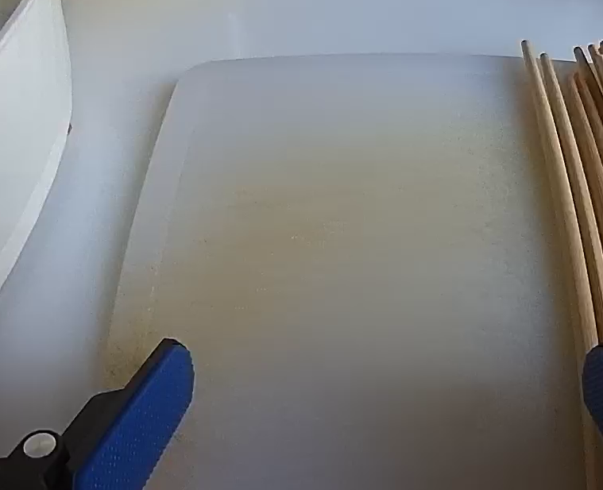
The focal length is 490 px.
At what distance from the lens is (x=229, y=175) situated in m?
0.170

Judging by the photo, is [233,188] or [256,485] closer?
[256,485]

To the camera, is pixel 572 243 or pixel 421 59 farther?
pixel 421 59

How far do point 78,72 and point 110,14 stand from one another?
2.22 inches

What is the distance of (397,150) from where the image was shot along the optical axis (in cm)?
16.8

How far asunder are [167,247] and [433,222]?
8.7 cm

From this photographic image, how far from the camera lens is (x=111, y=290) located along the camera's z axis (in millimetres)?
162

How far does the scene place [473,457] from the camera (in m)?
0.113

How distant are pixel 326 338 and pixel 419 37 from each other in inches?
6.36

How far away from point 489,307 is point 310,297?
53 mm

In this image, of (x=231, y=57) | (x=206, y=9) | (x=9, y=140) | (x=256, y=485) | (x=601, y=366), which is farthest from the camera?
(x=206, y=9)

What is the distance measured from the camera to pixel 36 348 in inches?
6.03

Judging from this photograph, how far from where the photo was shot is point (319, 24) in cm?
23.2

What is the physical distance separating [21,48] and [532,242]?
18.1 centimetres

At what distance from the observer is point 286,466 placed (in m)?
0.118

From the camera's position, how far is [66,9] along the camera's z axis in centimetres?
27.5

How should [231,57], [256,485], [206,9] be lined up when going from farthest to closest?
[206,9], [231,57], [256,485]

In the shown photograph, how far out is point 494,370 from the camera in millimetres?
124

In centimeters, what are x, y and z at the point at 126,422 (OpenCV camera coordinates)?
(-3.4, 3.4, 8.5)

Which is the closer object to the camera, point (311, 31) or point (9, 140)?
point (9, 140)

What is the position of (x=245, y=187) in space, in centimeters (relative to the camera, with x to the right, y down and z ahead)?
(-2.0, -1.9, 16.6)

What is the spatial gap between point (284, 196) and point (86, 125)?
0.114 m

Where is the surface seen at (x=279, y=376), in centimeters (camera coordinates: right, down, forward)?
(-0.7, 3.6, 13.1)
